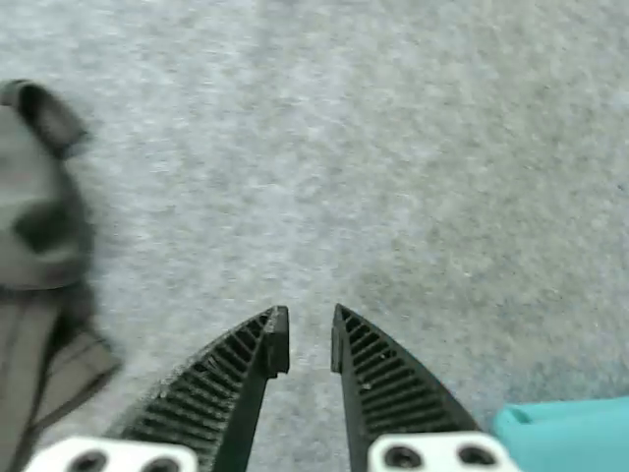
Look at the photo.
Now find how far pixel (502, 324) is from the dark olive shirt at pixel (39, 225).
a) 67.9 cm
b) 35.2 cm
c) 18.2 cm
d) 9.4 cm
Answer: c) 18.2 cm
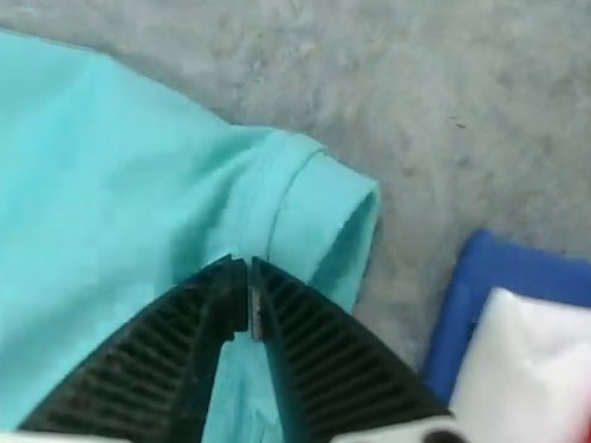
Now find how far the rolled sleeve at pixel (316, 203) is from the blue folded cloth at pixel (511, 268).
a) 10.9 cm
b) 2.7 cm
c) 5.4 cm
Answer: c) 5.4 cm
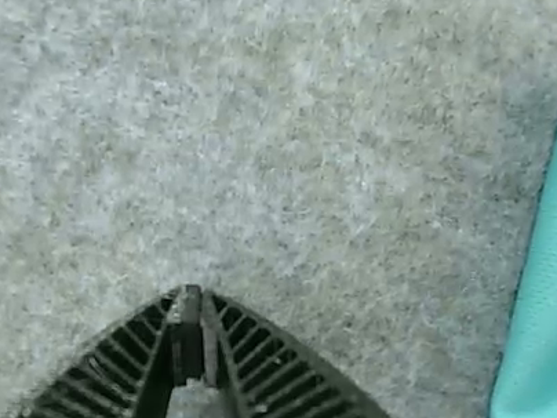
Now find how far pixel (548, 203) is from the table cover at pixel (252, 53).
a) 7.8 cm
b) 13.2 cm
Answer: a) 7.8 cm
